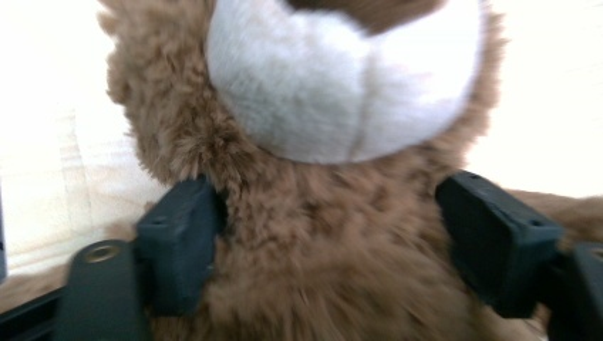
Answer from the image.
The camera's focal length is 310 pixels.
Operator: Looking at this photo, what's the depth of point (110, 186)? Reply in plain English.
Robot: Point (110, 186) sits about 15.8cm away.
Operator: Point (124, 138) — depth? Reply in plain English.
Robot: Roughly 16.4cm.
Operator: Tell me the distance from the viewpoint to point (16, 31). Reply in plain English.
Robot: Looks like 16.4cm.
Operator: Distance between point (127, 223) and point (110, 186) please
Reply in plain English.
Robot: My estimate is 2.1cm.
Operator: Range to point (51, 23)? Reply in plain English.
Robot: Point (51, 23) sits about 16.9cm away.
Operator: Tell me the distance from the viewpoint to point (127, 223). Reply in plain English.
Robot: Estimated at 15.6cm.
